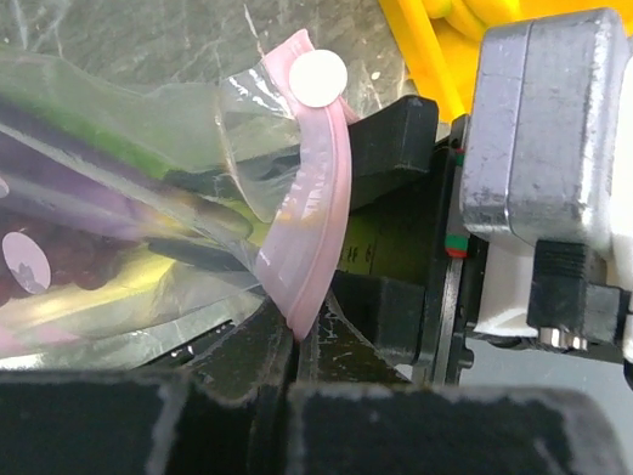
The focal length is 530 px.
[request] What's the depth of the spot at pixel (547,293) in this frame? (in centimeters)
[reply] 10.0 cm
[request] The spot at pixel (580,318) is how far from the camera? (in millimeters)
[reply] 99 mm
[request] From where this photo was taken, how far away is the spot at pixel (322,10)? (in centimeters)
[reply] 39.9 cm
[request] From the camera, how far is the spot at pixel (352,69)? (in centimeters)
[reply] 41.9 cm
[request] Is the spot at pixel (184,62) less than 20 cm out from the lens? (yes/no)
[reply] No
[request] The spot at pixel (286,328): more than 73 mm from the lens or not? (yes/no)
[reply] Yes
